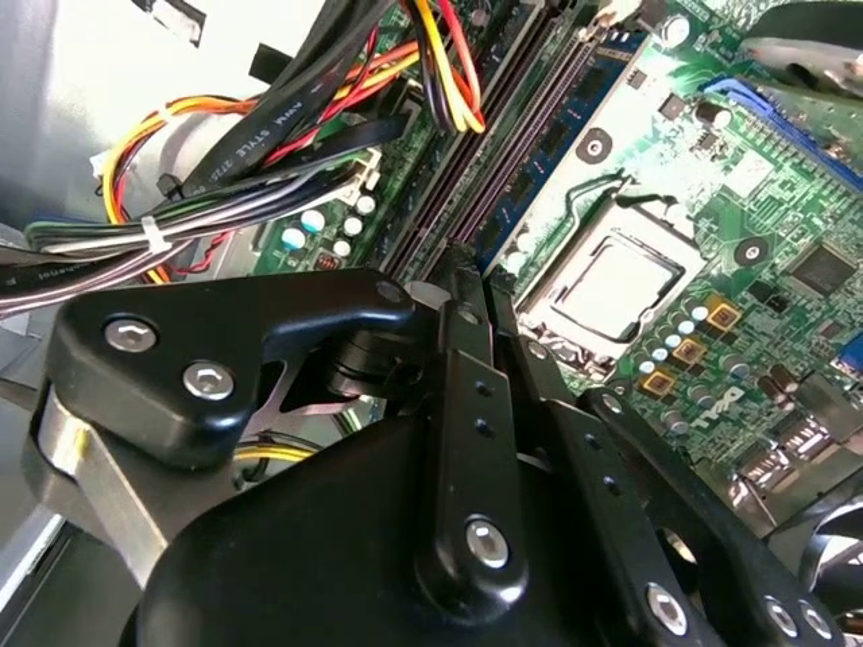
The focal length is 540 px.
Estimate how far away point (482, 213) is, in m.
0.18
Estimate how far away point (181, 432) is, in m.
0.07
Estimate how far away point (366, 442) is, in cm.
8.1
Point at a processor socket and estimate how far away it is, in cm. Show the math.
Location: (627, 263)
Endpoints: (564, 339), (664, 222)
Span in pixels = √((664 - 564)² + (339 - 222)²) = 154 px
True span ≈ 5.5 cm
Distance from the camera = focal length · true span / span in pixels = 540 · 5.5 / 154 = 19.3 cm
